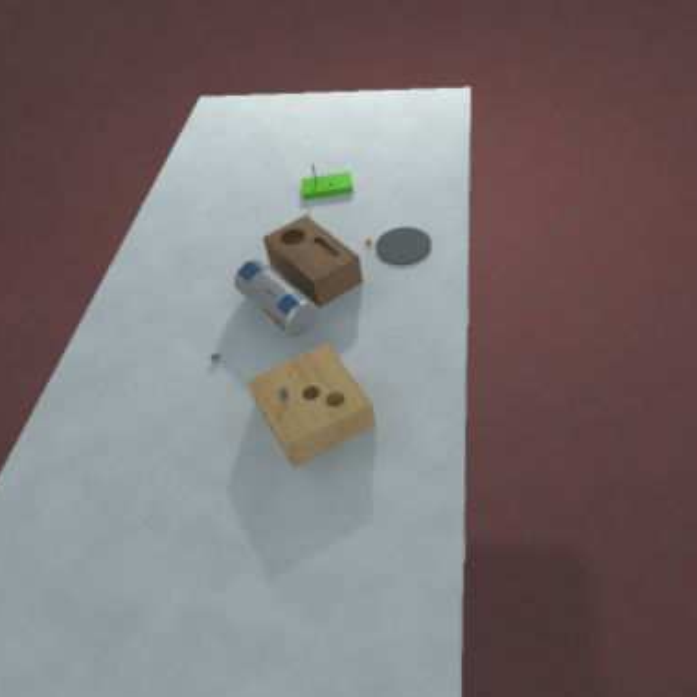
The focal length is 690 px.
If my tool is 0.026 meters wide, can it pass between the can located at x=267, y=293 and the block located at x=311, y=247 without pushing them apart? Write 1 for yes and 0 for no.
0
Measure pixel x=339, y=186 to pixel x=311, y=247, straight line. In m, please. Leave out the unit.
0.205
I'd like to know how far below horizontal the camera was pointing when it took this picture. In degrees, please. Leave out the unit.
47
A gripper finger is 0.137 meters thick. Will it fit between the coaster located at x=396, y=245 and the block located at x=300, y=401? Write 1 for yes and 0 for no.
1
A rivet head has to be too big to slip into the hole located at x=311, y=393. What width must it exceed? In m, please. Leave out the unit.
0.021
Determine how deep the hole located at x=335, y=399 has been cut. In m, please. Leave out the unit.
0.014
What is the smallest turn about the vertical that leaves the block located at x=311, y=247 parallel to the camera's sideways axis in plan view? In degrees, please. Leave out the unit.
54
